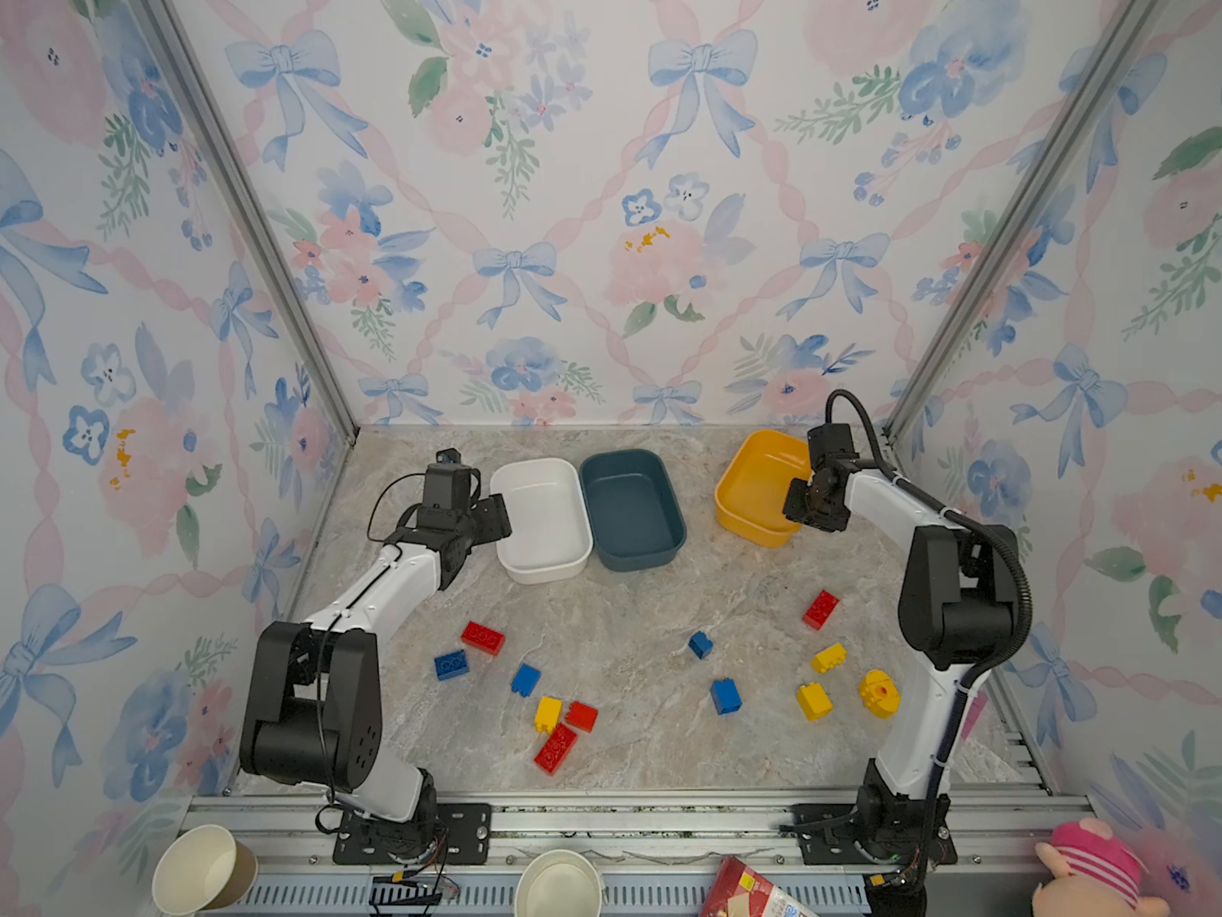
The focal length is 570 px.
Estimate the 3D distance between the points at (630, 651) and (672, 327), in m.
0.59
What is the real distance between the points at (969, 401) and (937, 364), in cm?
9.9
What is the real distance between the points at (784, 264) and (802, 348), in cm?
18.8
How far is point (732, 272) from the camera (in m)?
1.00
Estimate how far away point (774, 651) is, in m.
0.92
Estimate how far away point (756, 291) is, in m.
1.03
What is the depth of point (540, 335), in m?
1.09
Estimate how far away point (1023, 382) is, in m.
0.92
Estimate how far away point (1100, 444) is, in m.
0.76
